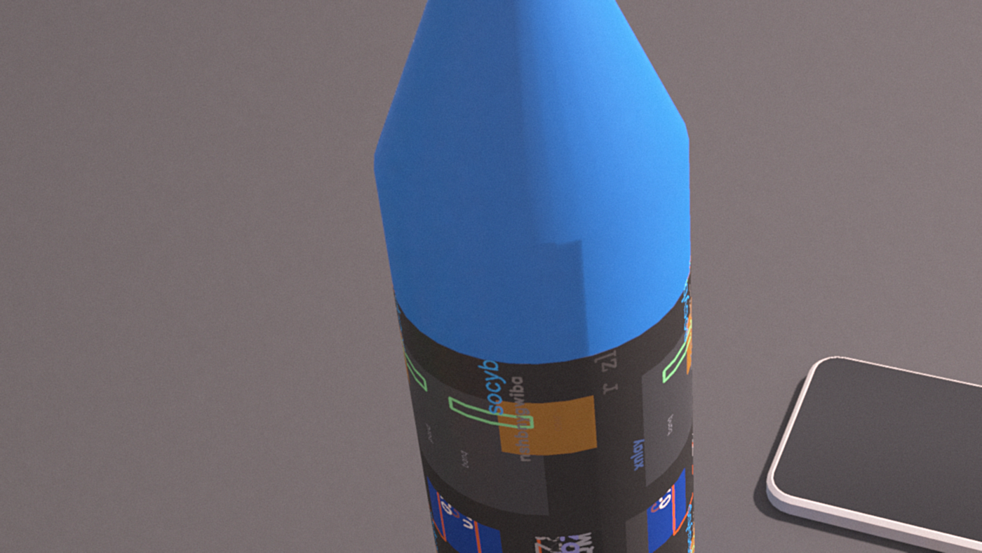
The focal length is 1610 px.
Operator: Let me know whether the spot at pixel x=53, y=36 is farther from the camera than 45 cm. True or false?
Robot: True
Operator: Estimate depth: the spot at pixel x=444, y=296. In centimeters, please.
Robot: 38 cm
Operator: Can you tell how far the spot at pixel x=367, y=316 is from the camera in centimeters?
Robot: 63 cm
Operator: What's the range from the camera to the spot at pixel x=480, y=148 in centimeters?
Robot: 36 cm
Operator: What's the z-distance of the spot at pixel x=700, y=106 from the camera in centimeters?
Robot: 73 cm
Operator: what's the real distance the spot at pixel x=433, y=15 to the spot at pixel x=444, y=296
In centimeters, please.
Robot: 7 cm
Operator: What's the range from the camera to the spot at pixel x=433, y=15 in centimeters?
Robot: 36 cm
Operator: From the camera, how far is the spot at pixel x=378, y=250 in centimeters?
Robot: 67 cm
